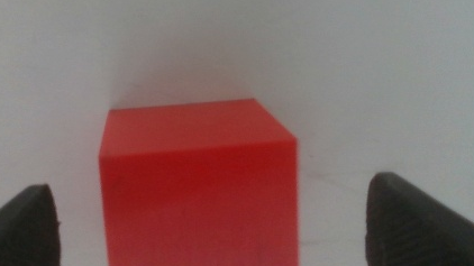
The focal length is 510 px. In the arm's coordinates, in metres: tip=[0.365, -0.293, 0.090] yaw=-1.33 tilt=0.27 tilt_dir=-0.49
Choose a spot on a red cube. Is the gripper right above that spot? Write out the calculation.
Red cube: at (198, 191)
Spot straight below the gripper: (207, 196)
Gap right in the image ≈ -0.003 m
Gap up in the image ≈ 0.002 m
Image right, in the arm's axes = (cos(yaw), sin(yaw)) = (cos(-1.33), sin(-1.33)) = (0.238, -0.971)
Image up, in the arm's axes = (-sin(yaw), cos(yaw)) = (0.971, 0.238)
Move = gap right × image right + gap up × image up = -0.003 × (0.238, -0.971) + 0.002 × (0.971, 0.238) = (0.001, 0.003) m
Target = tip + move = (0.365, -0.293) + (0.001, 0.003) = (0.366, -0.290) m
Distance to move = √(0.001² + 0.003²) = 0.003 m
Lined up (within 0.02 m)? 0.003 < 0.02, so yes
